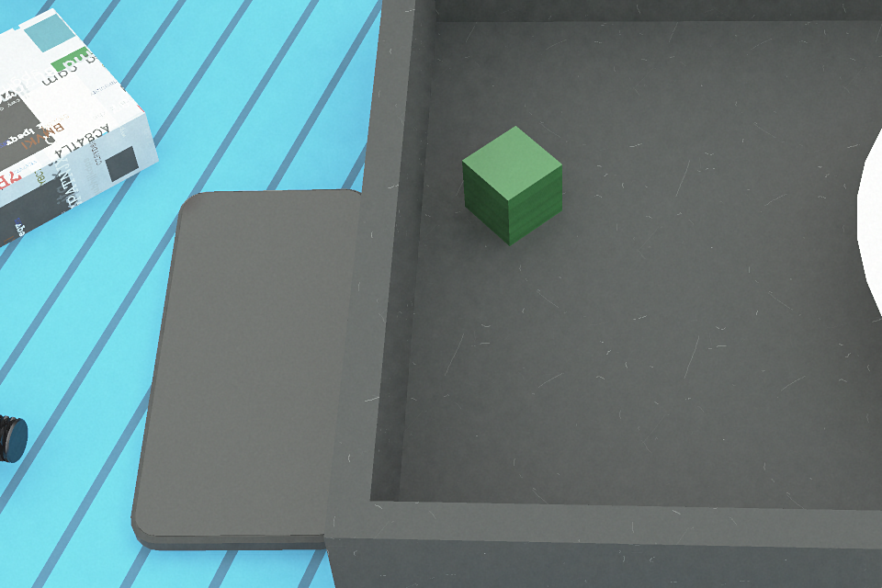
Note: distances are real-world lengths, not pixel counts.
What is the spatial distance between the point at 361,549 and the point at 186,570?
10.0cm

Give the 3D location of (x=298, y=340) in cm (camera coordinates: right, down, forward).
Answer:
(-5.2, 1.7, 58.6)

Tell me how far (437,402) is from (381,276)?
0.073m

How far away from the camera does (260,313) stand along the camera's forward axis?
1.950 ft

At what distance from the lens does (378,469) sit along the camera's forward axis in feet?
1.606

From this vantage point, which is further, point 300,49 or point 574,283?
point 300,49

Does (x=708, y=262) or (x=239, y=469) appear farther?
(x=708, y=262)

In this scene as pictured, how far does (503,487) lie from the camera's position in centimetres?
55.0

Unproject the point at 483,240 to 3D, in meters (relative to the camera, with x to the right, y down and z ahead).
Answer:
(0.016, -0.020, 0.617)

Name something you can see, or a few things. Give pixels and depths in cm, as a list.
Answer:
- cube (513,185): 59.7 cm

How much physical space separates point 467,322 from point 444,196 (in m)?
0.062

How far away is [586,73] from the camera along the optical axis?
0.667 meters

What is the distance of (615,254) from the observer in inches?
23.98

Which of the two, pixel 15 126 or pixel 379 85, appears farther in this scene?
pixel 15 126

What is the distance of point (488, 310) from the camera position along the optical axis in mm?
596

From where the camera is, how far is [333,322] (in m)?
0.590

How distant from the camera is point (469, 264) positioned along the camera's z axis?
0.610 meters

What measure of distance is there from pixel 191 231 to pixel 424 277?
0.092 m
